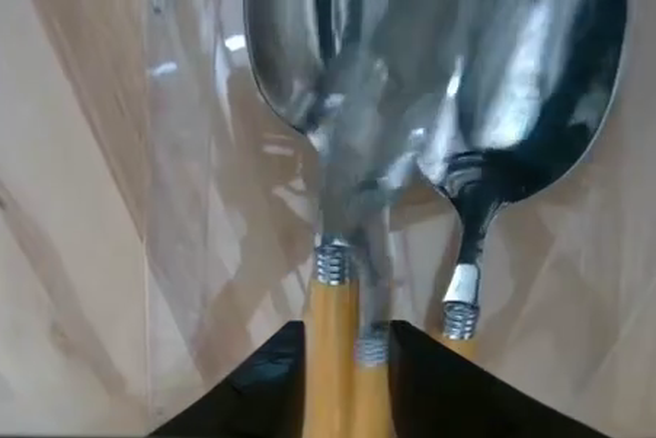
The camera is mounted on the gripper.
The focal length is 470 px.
Required end-effector translation to the orange handle at 332,299?
Answer: Move the gripper 0.1 cm left, 0.0 cm up and 2.8 cm forward.
